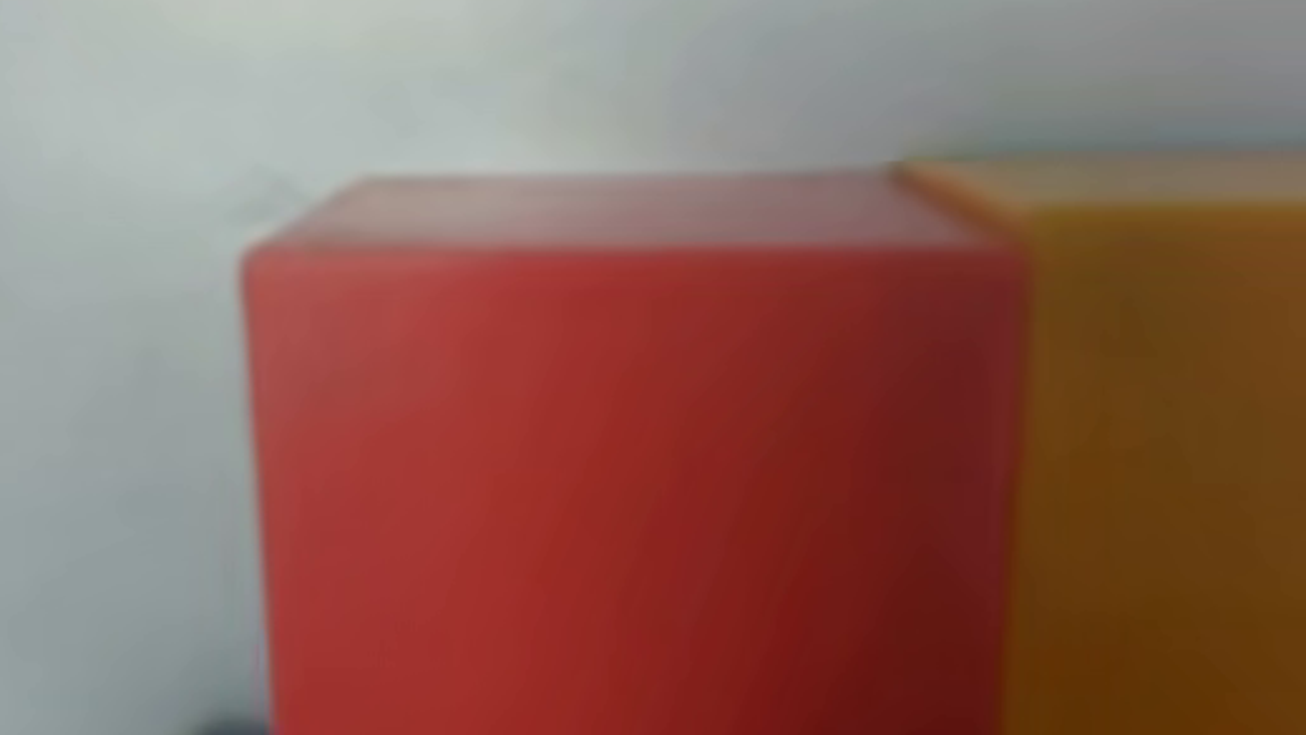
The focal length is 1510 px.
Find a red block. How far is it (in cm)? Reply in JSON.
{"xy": [637, 461], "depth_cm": 8.6}
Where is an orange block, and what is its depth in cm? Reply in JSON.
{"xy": [1158, 638], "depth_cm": 8.8}
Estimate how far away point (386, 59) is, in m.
0.115
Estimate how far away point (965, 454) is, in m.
0.085
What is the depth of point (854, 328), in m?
0.083
